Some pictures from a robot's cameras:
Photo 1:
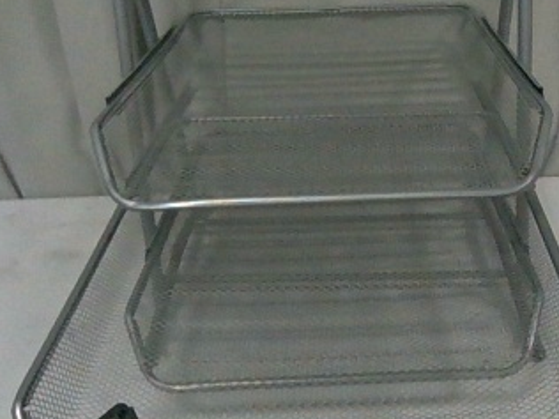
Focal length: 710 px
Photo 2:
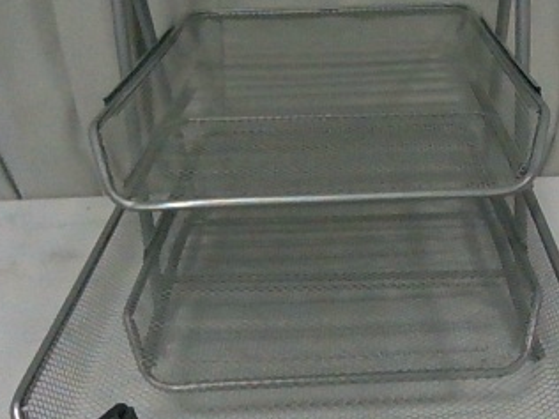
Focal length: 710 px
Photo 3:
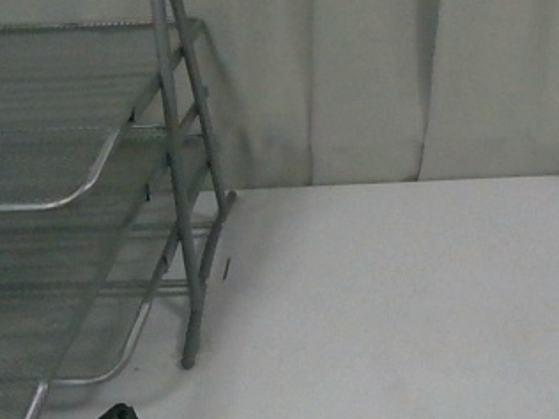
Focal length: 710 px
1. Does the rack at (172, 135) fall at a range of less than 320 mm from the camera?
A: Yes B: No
B
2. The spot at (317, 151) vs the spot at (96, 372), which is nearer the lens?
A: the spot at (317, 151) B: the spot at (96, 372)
B
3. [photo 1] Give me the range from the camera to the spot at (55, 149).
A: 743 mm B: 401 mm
A
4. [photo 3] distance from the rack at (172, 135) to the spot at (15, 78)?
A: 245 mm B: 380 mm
A
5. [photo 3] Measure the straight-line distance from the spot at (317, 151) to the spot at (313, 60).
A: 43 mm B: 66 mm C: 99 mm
C
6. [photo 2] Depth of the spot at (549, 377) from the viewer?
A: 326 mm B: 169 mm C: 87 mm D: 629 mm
A
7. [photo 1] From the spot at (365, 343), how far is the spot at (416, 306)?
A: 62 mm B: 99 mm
A
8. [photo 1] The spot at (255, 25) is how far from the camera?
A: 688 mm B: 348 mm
A
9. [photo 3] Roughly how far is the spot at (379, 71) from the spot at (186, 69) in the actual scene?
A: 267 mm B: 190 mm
B
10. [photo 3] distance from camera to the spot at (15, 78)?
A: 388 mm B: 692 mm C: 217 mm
B
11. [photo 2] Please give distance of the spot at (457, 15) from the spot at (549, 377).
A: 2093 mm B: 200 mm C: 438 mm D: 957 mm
C
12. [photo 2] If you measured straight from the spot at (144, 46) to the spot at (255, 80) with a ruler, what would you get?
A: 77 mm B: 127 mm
B
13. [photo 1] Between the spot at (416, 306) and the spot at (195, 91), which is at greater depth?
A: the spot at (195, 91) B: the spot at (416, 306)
A
